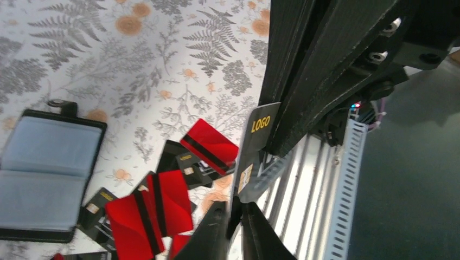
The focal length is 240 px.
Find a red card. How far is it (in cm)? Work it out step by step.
Position in the image: (205, 142)
Endpoints: (201, 159), (221, 133)
Span in pixels = √((221 − 201)² + (159 − 133)²) = 33 px
True span ≈ 5.1 cm
Depth = focal length × true span ÷ span in pixels = 240 × 5.1 ÷ 33 = 37.1 cm
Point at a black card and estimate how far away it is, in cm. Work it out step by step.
Position in the image: (93, 221)
Endpoints: (96, 242), (98, 191)
Span in pixels = √((98 − 96)² + (242 − 191)²) = 51 px
True span ≈ 6.2 cm
Depth = focal length × true span ÷ span in pixels = 240 × 6.2 ÷ 51 = 29.2 cm
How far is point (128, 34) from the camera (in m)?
0.391
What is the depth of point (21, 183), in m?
0.276
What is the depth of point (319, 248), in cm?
36.2
